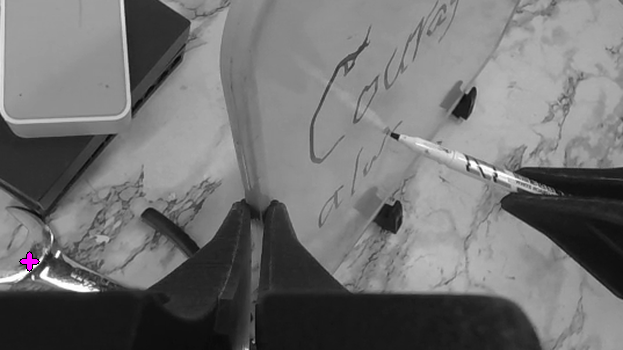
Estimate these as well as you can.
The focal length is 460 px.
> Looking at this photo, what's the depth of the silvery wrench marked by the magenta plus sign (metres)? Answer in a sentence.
It's about 0.286 m away.
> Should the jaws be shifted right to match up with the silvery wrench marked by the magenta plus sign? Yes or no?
No
